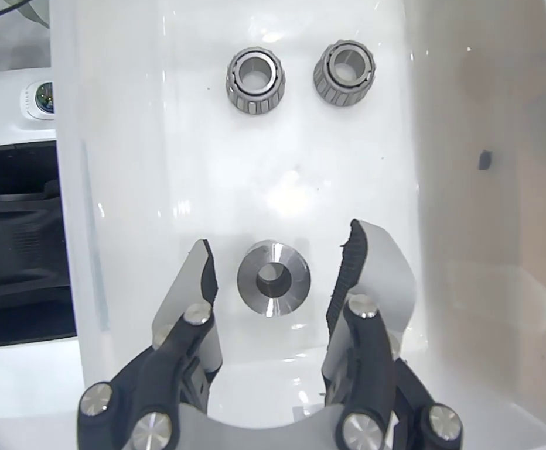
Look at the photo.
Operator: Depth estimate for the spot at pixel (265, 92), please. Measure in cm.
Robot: 17.6
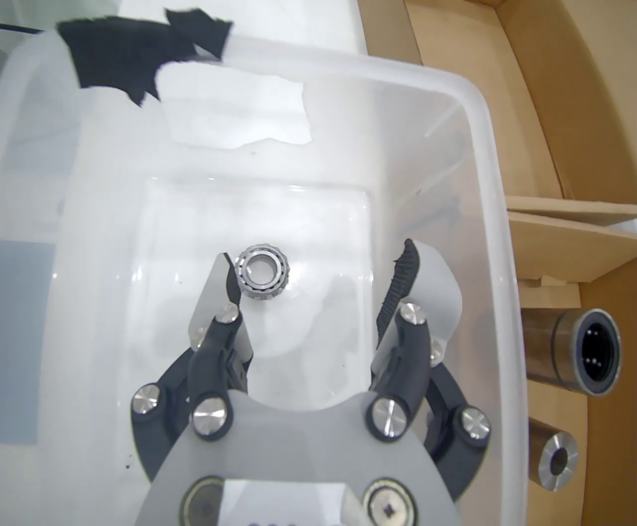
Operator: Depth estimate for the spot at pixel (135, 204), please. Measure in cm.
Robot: 16.4
